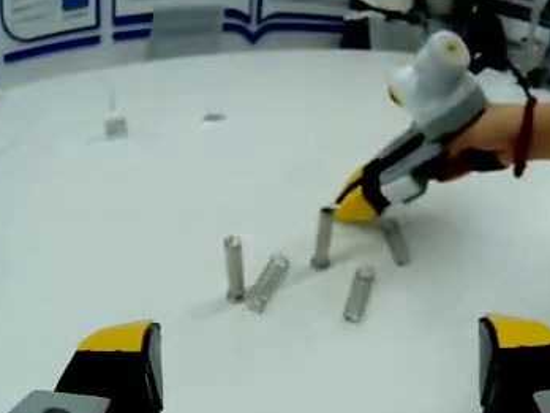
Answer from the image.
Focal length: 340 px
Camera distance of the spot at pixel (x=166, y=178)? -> 39.7 centimeters
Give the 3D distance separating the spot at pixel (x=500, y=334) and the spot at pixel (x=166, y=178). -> 38.1 centimeters
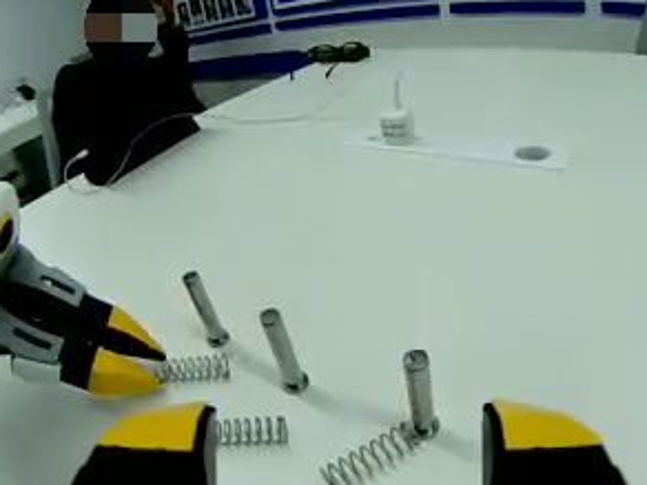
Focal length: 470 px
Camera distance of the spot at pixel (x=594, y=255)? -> 31.1 centimeters
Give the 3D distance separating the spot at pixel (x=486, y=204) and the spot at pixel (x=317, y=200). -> 17.4 centimeters
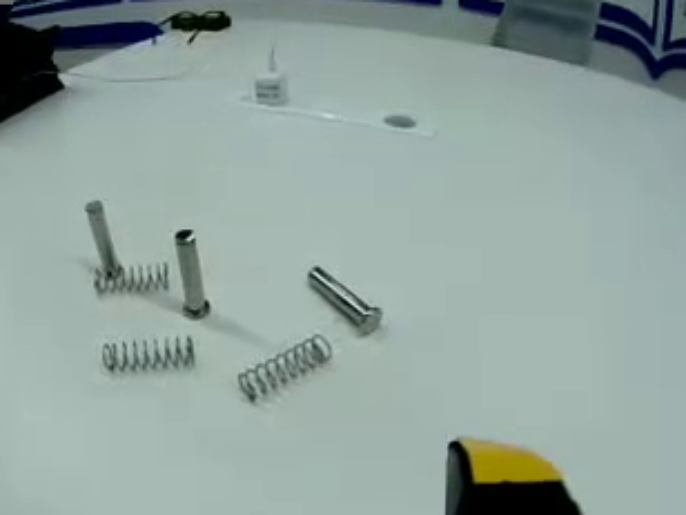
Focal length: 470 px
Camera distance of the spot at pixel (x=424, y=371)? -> 25.9 centimeters
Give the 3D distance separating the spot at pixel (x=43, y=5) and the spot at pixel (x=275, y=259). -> 371.0 centimeters
